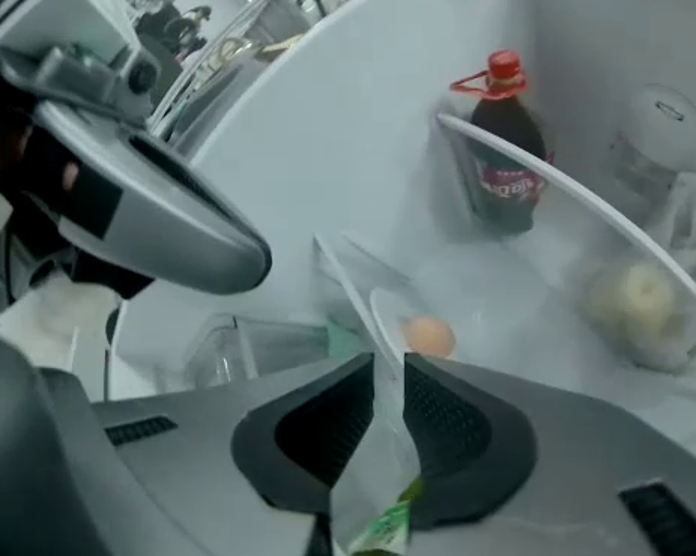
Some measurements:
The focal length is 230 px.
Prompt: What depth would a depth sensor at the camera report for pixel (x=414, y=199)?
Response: roughly 292 mm

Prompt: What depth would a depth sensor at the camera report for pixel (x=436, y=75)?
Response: roughly 165 mm

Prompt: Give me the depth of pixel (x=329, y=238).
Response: roughly 280 mm

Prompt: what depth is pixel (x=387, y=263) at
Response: roughly 382 mm

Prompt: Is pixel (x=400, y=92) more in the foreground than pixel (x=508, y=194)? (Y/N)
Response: Y

